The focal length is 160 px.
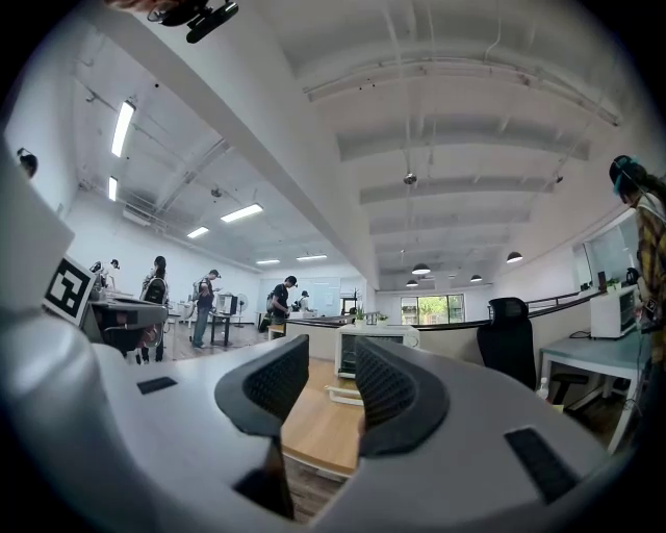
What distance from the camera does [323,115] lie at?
70.80 inches

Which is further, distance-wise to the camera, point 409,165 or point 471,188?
point 471,188

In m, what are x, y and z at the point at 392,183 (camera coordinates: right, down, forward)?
(1.317, -1.747, 3.201)

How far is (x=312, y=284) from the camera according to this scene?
6.195 m

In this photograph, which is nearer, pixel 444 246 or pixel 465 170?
pixel 465 170

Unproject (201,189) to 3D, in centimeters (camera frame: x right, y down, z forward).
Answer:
(-332.5, -180.3, 306.4)

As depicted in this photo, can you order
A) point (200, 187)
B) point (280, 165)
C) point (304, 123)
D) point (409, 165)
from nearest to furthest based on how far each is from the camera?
point (280, 165) → point (304, 123) → point (409, 165) → point (200, 187)

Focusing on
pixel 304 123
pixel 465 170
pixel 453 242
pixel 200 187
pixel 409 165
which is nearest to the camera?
pixel 304 123

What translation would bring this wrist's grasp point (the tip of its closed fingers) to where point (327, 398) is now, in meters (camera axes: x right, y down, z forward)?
(-0.020, 0.499, 0.414)

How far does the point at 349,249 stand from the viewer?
9.080 feet

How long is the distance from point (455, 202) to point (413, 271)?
218.1 cm

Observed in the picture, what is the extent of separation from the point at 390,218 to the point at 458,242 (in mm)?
2772

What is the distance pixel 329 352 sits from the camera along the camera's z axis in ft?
3.430

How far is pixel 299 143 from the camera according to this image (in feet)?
4.330

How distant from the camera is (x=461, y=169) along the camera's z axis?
246.0 cm

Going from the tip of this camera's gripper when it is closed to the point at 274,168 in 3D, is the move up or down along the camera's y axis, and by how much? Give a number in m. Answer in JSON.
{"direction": "up", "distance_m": 0.804}

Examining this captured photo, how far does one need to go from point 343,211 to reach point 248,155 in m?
1.798

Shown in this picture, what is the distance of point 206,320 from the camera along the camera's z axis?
2.772 m

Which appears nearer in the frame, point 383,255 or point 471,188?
point 471,188

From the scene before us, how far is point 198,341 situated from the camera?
2503 millimetres

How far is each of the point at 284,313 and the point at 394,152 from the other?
11.473 feet

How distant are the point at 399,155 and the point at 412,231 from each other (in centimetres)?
263.1

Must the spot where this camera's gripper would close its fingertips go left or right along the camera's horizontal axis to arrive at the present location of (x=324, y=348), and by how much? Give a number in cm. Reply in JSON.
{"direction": "left", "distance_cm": 6.4}

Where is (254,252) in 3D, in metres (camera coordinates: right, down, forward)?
(-3.571, -0.420, 6.642)

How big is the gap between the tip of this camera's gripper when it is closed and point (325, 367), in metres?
0.962

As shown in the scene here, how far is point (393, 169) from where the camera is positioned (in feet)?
9.188

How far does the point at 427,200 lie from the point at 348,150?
237.6 cm
